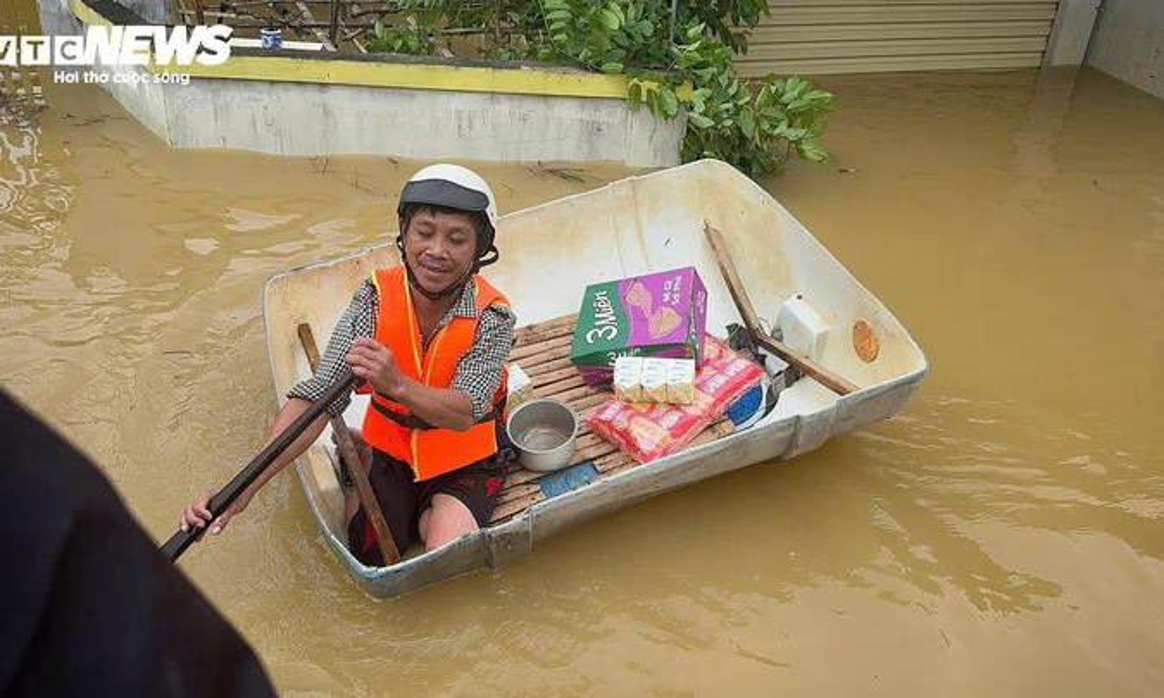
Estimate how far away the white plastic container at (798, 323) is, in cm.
397.3
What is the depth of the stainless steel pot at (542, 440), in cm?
357.6
